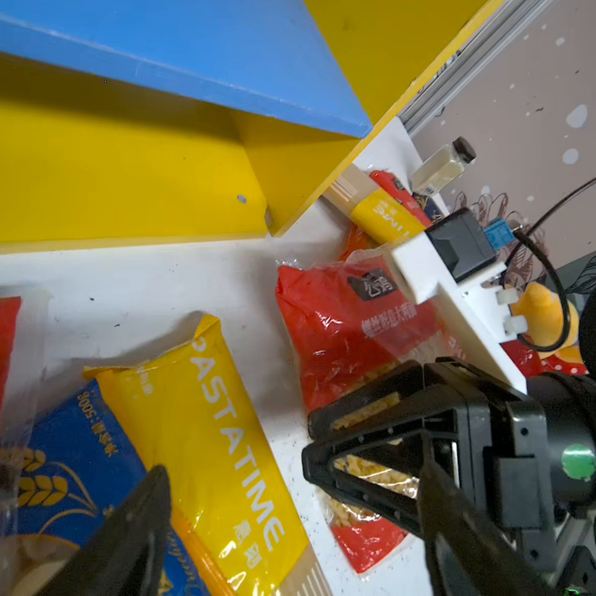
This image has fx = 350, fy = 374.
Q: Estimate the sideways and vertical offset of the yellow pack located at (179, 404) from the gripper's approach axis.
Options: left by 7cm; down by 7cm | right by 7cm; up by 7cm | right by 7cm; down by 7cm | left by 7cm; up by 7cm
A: left by 7cm; down by 7cm
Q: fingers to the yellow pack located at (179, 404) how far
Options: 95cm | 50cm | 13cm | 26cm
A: 13cm
